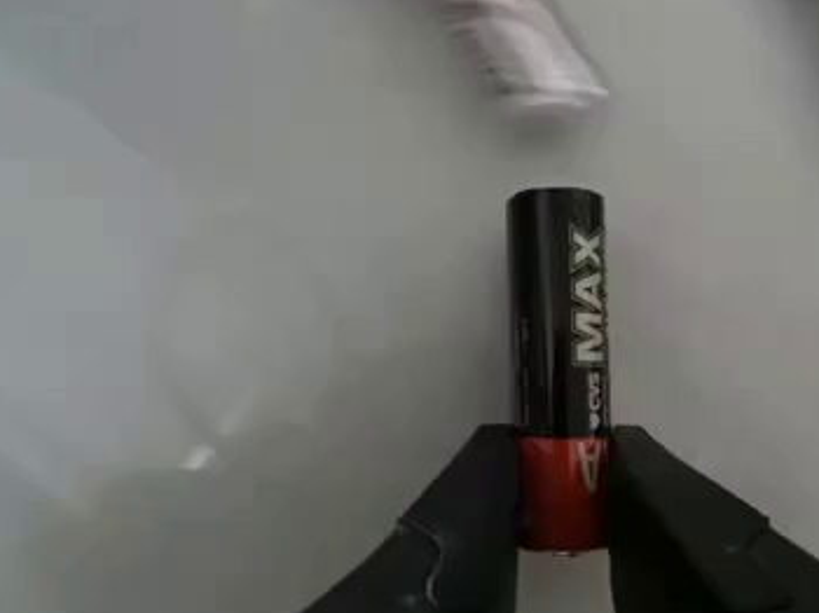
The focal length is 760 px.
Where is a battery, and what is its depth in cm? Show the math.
Position in the image: (558, 235)
Opposite edges: (555, 188), (566, 552)
Size in the image = sqrt((566 - 555)**2 + (552 - 188)**2) = 364 px
Real size ~ 4.7 cm
Distance = focal length * real size / size in the image = 760 * 4.7 / 364 = 9.8 cm
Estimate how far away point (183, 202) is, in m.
0.120
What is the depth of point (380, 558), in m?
0.066
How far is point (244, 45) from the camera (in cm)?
12.4
